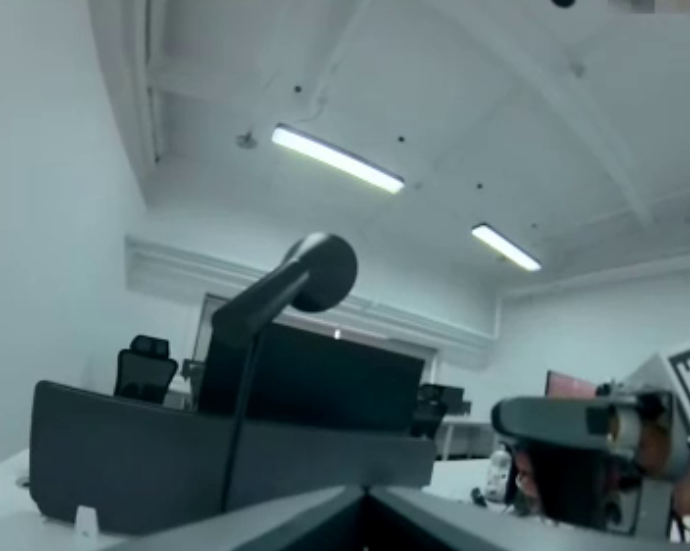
closest to lens, the point at 353,112 or the point at 318,181 ... point at 353,112
sensor-to-point at 255,444 distance (metres) ... 0.46
range to the point at 557,110 (metres) ... 2.08
depth reading for the point at 365,199 (metres) ... 3.84
more remote of the point at 461,357 and the point at 563,304 ... point at 461,357
